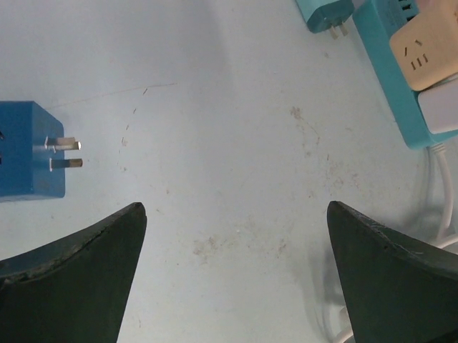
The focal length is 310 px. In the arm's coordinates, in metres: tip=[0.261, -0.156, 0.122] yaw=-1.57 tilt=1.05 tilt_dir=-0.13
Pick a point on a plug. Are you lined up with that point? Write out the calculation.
Plug: at (1, 143)
Spot straight below the gripper: (209, 213)
Gap right in the image ~ -0.131 m
Gap up in the image ~ 0.040 m
Image right, in the arm's axes = (cos(yaw), sin(yaw)) = (cos(-1.57), sin(-1.57)) = (0.001, -1.000)
Image up, in the arm's axes = (-sin(yaw), cos(yaw)) = (1.000, 0.001)
Move = gap right * image right + gap up * image up = -0.131 * (0.001, -1.000) + 0.040 * (1.000, 0.001) = (0.040, 0.131) m
New position = tip + move = (0.261, -0.156) + (0.040, 0.131) = (0.301, -0.025) m
Distance to move = sqrt(0.040**2 + 0.131**2) = 0.137 m
Lined up (within 0.02 m)? 0.137 >= 0.02, so no
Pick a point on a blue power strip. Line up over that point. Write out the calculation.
Blue power strip: at (381, 17)
Spot straight below the gripper: (209, 213)
Gap right in the image ~ 0.156 m
Gap up in the image ~ 0.183 m
Image right, in the arm's axes = (cos(yaw), sin(yaw)) = (cos(-1.57), sin(-1.57)) = (0.001, -1.000)
Image up, in the arm's axes = (-sin(yaw), cos(yaw)) = (1.000, 0.001)
Move = gap right * image right + gap up * image up = 0.156 * (0.001, -1.000) + 0.183 * (1.000, 0.001) = (0.183, -0.156) m
New position = tip + move = (0.261, -0.156) + (0.183, -0.156) = (0.444, -0.312) m
Distance to move = sqrt(0.183**2 + (-0.156)**2) = 0.240 m
Lined up before the move (within 0.02 m)? 0.240 >= 0.02, so no
